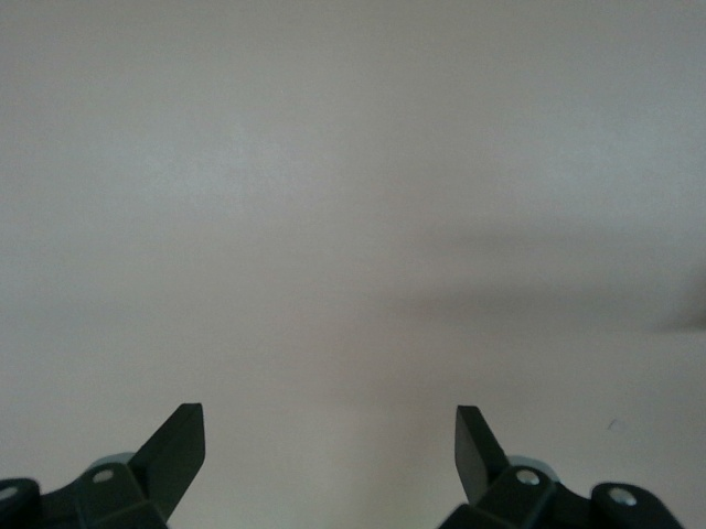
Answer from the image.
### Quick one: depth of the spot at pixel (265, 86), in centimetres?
56.2 centimetres

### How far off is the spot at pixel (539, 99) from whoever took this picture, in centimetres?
55.8 centimetres

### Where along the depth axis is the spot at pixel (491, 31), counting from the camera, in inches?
21.5 inches

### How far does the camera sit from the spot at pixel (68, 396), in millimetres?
642 millimetres

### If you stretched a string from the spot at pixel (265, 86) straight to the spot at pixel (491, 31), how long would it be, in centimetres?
30.1 centimetres

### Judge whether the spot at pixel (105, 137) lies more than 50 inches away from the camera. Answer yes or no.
no

